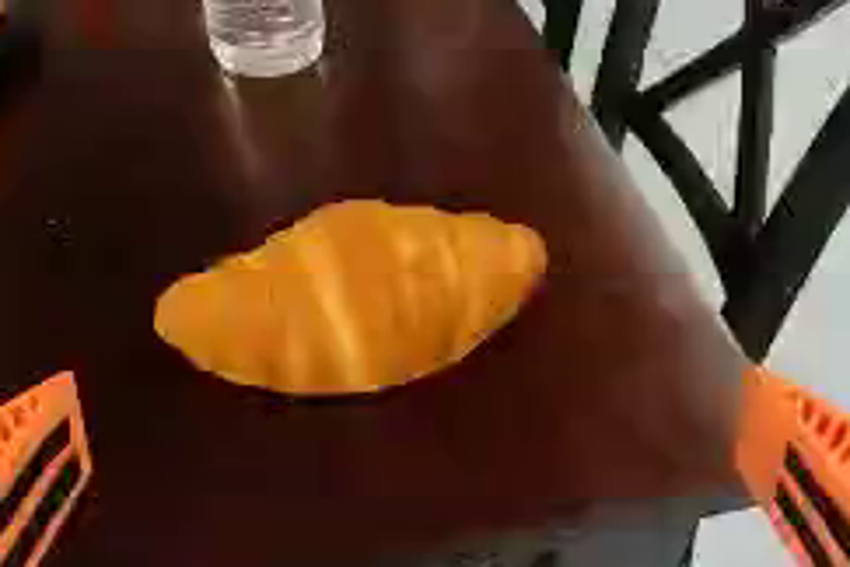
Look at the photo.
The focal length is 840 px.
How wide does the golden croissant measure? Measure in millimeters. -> Around 68 mm across.
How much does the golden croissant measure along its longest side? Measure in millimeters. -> 136 mm, roughly.
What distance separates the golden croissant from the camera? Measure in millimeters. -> It's 284 mm away.
